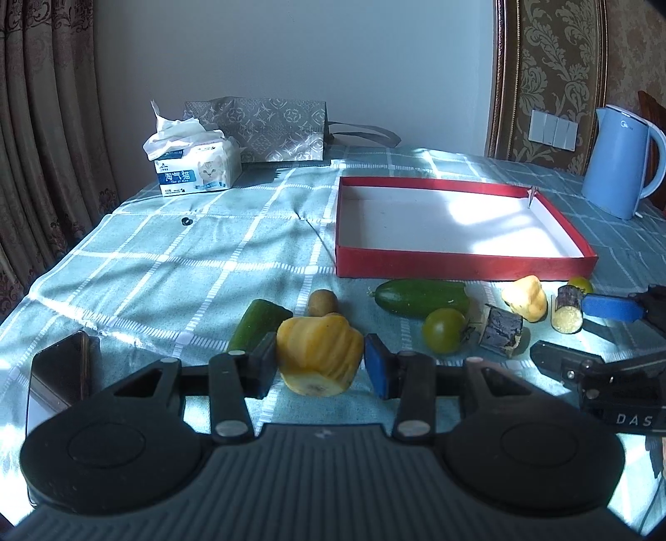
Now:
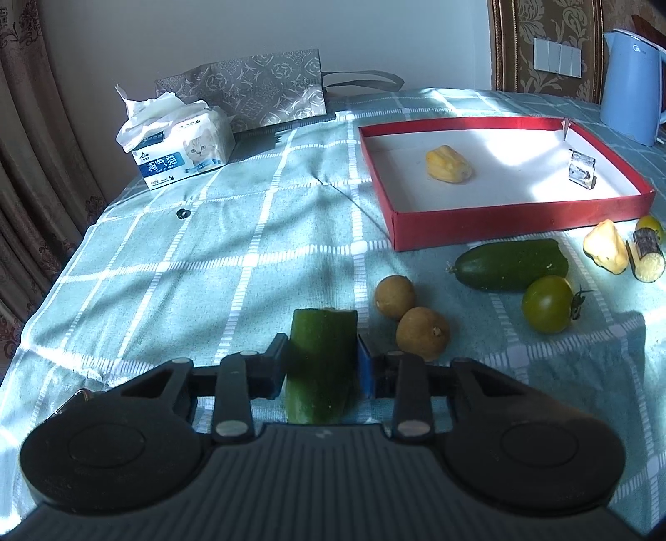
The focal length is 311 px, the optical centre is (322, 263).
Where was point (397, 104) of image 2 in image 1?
[388, 159]
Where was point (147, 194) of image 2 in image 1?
[160, 199]
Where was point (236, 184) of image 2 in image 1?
[233, 206]
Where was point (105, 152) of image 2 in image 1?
[127, 154]
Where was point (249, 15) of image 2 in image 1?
[278, 54]
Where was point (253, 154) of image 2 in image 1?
[253, 184]
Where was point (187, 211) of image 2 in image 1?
[190, 220]
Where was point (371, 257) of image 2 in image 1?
[317, 278]
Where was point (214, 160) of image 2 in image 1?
[221, 183]
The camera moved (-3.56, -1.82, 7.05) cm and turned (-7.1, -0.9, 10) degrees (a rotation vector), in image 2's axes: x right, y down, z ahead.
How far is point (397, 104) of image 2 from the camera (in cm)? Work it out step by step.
In image 1: (388, 159)
Lens distortion: too large to triangulate
Depth ≈ 48.3 cm
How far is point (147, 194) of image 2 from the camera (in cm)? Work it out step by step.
In image 1: (160, 199)
Lens distortion: too large to triangulate
Depth ≈ 39.0 cm
